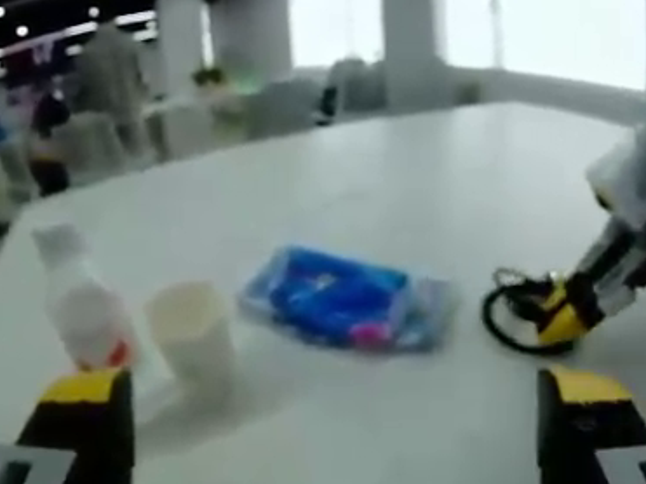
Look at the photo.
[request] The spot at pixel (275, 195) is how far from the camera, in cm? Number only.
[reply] 69.7
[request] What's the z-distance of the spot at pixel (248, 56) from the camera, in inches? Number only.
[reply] 204.2
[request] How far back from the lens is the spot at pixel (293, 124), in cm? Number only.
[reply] 162.8
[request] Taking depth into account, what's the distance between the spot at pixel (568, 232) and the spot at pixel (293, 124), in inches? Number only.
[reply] 53.6
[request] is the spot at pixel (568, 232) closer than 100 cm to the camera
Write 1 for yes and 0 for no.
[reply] 1
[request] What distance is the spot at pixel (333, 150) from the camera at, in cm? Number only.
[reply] 98.9
